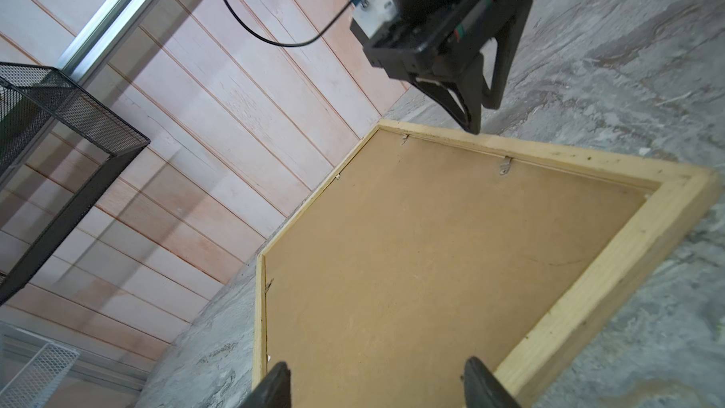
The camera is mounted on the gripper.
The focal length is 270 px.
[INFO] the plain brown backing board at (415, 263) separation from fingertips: 0.148m
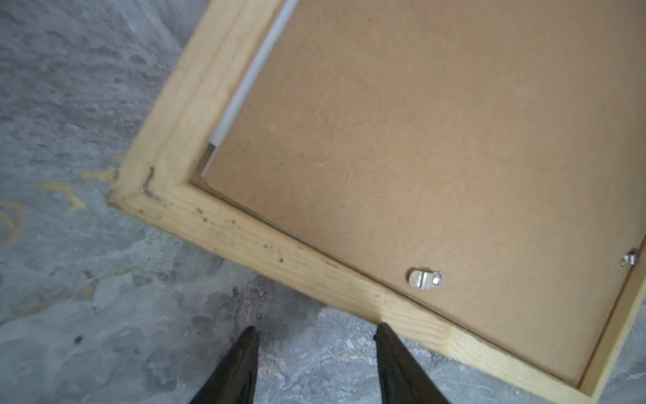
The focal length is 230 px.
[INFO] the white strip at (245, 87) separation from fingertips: 0.096m
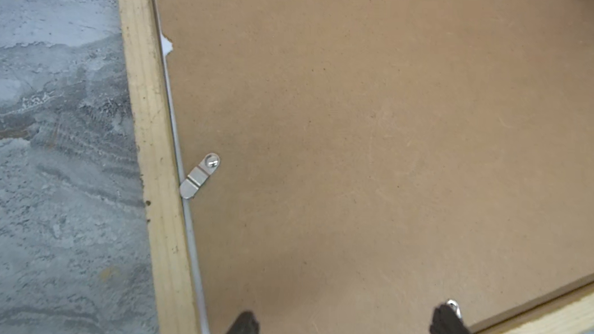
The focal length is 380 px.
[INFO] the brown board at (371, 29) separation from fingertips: 0.172m
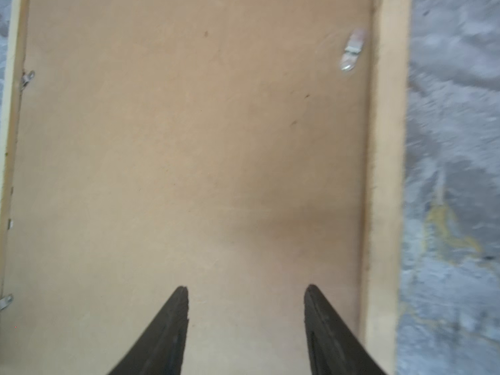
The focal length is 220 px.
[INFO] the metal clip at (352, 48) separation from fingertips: 0.144m
